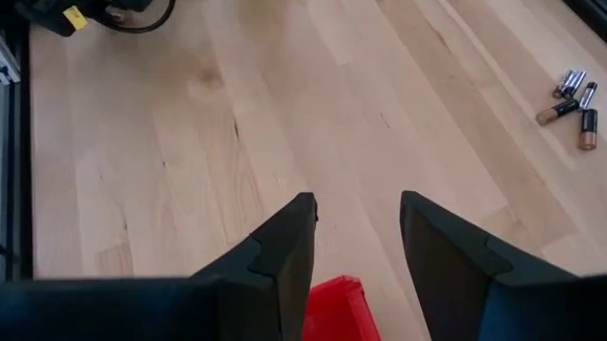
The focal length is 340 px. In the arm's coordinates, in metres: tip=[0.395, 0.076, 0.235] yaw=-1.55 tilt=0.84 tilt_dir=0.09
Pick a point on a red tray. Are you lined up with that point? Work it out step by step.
Red tray: pixel (339, 319)
Spot straight below the gripper: (360, 280)
Gap right in the picture ≈ -0.020 m
Gap up in the picture ≈ -0.028 m
Picture right, in the arm's axes = (cos(yaw), sin(yaw)) = (cos(-1.55), sin(-1.55)) = (0.021, -1.000)
Picture up, in the arm's axes = (-sin(yaw), cos(yaw)) = (1.000, 0.021)
Move = gap right · picture right + gap up · picture up = -0.020 · (0.021, -1.000) + (-0.028) · (1.000, 0.021) = (-0.028, 0.019) m
New position = tip + move = (0.395, 0.076) + (-0.028, 0.019) = (0.367, 0.095) m
Length of the move = √((-0.028)² + 0.019²) = 0.034 m
Lined up (within 0.02 m)? 0.034 ≥ 0.02, so no
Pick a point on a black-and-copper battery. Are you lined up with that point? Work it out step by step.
Black-and-copper battery: pixel (588, 119)
Spot straight below the gripper: (360, 280)
Gap right in the picture ≈ 0.263 m
Gap up in the picture ≈ 0.173 m
Picture right, in the arm's axes = (cos(yaw), sin(yaw)) = (cos(-1.55), sin(-1.55)) = (0.021, -1.000)
Picture up, in the arm's axes = (-sin(yaw), cos(yaw)) = (1.000, 0.021)
Move = gap right · picture right + gap up · picture up = 0.263 · (0.021, -1.000) + 0.173 · (1.000, 0.021) = (0.179, -0.259) m
New position = tip + move = (0.395, 0.076) + (0.179, -0.259) = (0.574, -0.183) m
Length of the move = √(0.179² + (-0.259)²) = 0.315 m
Lined up (within 0.02 m)? 0.315 ≥ 0.02, so no
